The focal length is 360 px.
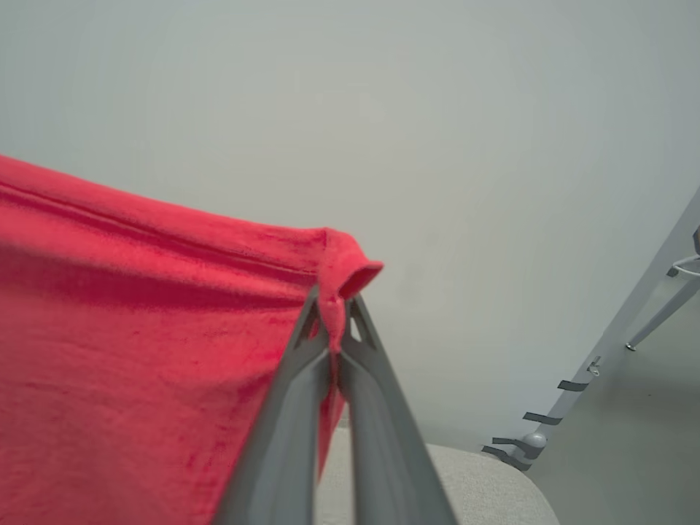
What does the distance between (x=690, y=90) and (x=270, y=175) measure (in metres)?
0.506

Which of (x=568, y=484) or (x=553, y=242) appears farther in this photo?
(x=568, y=484)

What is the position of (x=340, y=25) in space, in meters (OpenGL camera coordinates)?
(-0.011, 0.275, -0.411)

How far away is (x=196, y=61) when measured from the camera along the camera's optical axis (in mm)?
439

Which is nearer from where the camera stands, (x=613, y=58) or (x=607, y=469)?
(x=613, y=58)

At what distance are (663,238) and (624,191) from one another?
0.097 metres

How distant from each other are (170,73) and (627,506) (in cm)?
131.8

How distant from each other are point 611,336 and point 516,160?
12.92 inches

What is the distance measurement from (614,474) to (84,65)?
1.432 meters

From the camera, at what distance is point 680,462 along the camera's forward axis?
1.021m

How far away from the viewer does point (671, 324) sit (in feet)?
5.392

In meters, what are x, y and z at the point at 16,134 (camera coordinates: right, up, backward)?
(-0.530, 0.204, -0.513)

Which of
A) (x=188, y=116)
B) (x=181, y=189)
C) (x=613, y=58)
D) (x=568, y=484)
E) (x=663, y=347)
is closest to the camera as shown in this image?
(x=613, y=58)

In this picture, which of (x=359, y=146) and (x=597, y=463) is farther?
(x=597, y=463)

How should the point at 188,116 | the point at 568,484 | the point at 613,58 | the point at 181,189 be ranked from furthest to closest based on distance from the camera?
the point at 568,484 → the point at 181,189 → the point at 188,116 → the point at 613,58

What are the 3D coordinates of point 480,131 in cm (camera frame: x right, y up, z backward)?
(16.0, 16.1, -45.2)

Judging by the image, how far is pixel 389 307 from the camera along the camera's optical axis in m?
0.590

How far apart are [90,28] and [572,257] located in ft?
2.356

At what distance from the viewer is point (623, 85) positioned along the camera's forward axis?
1.353ft

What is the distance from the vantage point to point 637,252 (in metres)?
0.509

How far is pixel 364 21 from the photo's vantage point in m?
0.407

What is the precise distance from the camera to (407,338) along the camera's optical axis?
61.7cm

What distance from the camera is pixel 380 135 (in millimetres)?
465
